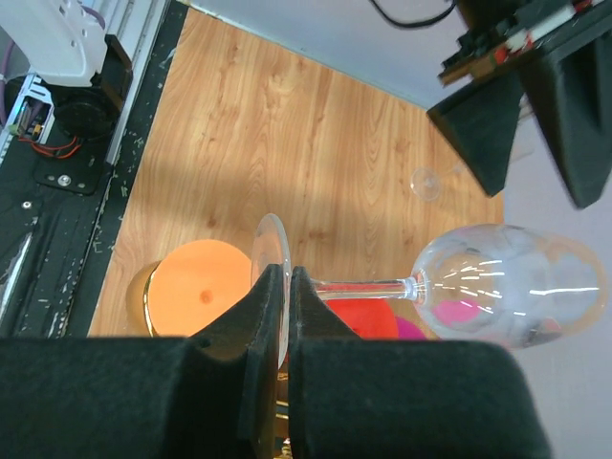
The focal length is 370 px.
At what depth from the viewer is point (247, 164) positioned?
0.583 m

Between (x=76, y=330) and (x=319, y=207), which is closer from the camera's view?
(x=76, y=330)

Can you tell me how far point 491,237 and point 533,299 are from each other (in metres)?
0.035

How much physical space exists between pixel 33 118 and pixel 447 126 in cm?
50.6

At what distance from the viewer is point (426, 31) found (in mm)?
652

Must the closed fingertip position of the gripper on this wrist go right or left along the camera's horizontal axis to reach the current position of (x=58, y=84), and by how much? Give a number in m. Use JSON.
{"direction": "left", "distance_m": 0.235}

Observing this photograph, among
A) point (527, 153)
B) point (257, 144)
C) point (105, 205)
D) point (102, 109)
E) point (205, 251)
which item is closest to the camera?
point (205, 251)

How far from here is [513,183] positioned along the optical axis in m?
0.792

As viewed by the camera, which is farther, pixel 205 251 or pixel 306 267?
pixel 306 267

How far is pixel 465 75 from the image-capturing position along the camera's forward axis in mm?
219

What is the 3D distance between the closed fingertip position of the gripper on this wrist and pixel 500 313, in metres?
0.104

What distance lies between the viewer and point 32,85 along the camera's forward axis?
487mm

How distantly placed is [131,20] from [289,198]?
1.187 feet

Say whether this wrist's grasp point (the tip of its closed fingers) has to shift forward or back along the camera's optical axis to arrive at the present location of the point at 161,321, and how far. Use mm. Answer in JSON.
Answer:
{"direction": "forward", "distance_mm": 78}

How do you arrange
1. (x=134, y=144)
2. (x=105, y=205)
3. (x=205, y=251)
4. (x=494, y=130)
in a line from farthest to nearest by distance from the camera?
(x=134, y=144), (x=105, y=205), (x=494, y=130), (x=205, y=251)

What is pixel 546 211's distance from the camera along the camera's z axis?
0.708 m

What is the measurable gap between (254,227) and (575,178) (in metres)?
0.435

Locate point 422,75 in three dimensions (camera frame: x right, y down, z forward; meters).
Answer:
(0.240, -0.307, 0.747)

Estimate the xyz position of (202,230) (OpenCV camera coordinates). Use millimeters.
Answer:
(-145, 6, 533)

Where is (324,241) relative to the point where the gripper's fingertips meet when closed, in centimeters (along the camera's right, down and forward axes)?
(4.1, 0.4, 45.8)

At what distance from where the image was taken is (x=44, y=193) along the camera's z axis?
46.2cm

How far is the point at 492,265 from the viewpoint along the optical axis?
0.580ft

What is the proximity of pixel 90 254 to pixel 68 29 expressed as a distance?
0.872 ft

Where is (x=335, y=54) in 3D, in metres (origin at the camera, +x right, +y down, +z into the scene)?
(0.061, -0.328, 0.705)

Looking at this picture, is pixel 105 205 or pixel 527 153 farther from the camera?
pixel 527 153

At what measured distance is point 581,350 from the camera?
1.953ft

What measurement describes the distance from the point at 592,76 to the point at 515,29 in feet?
0.137
